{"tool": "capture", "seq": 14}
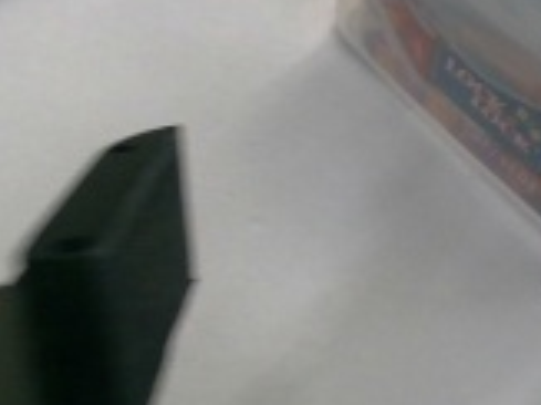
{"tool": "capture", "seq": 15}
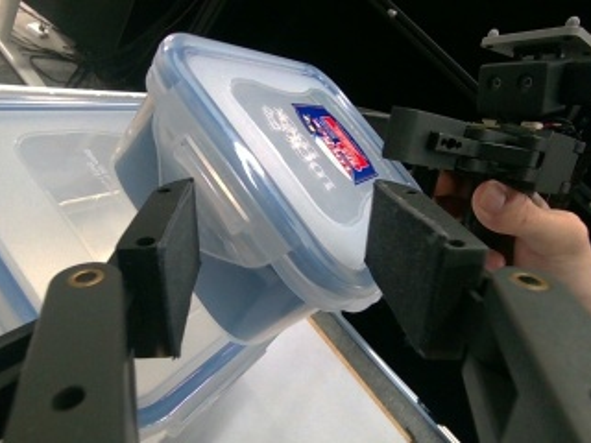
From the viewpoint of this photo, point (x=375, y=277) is 0.111 meters away.
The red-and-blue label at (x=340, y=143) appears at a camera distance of 0.190 meters.
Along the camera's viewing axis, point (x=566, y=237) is 0.218 meters out.
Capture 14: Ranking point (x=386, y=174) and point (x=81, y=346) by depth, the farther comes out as point (x=386, y=174).
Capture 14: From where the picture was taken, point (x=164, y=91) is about 0.187 meters away.
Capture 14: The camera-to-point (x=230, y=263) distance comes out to 0.161 meters.
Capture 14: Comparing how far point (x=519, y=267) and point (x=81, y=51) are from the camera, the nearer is point (x=519, y=267).
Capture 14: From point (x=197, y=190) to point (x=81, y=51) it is 0.055 meters.
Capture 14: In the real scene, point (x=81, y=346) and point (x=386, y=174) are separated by 0.107 meters, point to point.
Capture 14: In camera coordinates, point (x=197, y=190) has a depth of 0.171 meters.
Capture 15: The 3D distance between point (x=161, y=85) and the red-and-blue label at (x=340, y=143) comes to 0.092 meters.
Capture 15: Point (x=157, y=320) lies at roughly 0.078 meters from the camera.
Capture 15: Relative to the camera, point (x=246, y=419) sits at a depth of 0.426 meters.
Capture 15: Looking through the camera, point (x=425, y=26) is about 1.045 meters away.
